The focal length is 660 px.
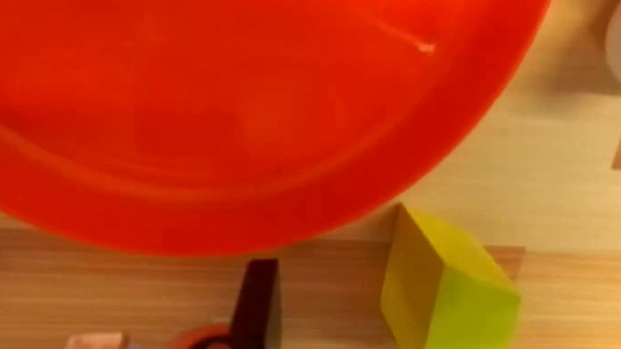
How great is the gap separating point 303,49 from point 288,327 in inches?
3.65

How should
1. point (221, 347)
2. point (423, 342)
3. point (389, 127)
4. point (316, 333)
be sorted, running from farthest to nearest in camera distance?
point (316, 333) > point (389, 127) > point (423, 342) > point (221, 347)

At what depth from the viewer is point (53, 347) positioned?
209 mm

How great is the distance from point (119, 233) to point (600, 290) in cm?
16.7

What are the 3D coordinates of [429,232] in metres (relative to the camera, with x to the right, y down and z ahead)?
(0.034, 0.017, 0.189)

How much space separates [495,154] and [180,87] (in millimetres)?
98

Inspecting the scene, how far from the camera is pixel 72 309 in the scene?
20.5 cm

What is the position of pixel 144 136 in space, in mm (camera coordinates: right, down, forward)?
(-46, -10, 186)

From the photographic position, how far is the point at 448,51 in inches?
7.41

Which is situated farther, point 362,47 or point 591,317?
point 591,317

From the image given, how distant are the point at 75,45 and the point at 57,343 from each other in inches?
3.70

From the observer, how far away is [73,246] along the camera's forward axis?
197 millimetres

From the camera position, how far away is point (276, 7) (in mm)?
178

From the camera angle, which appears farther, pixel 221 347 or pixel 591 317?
pixel 591 317

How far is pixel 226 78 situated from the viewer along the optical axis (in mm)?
183

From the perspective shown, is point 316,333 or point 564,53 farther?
point 316,333

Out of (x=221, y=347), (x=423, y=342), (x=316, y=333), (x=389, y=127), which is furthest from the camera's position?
(x=316, y=333)

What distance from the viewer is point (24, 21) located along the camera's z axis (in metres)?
0.170

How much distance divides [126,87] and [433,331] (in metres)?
0.104

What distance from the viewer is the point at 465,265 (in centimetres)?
17.2

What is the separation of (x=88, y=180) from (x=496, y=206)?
0.409ft

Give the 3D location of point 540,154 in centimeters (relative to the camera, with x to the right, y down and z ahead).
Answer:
(7.4, -0.6, 20.7)

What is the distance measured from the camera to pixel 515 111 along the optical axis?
200mm
